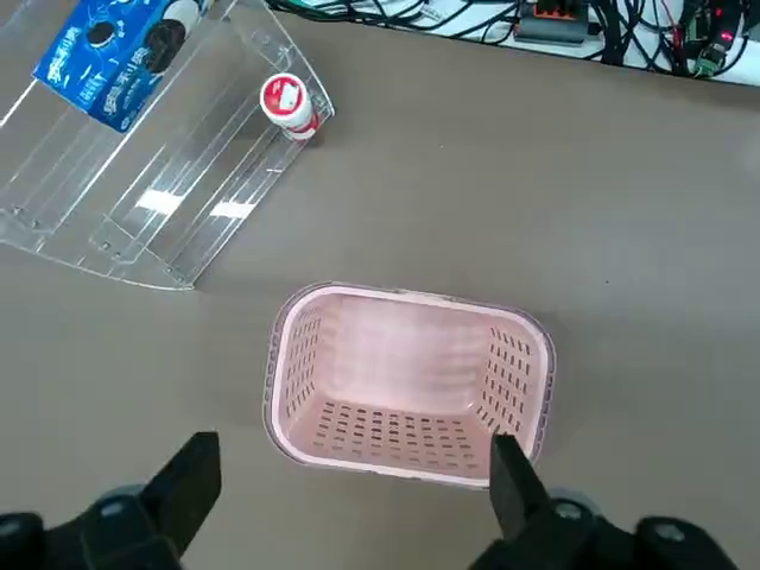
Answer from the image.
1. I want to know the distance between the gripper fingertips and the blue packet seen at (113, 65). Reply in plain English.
About 15.4 inches from the blue packet seen at (113, 65).
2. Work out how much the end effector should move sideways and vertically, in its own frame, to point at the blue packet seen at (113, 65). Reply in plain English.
Aligning the claw with the blue packet seen at (113, 65) in the gripper frame takes 8.6 inches left and 8.2 inches up.
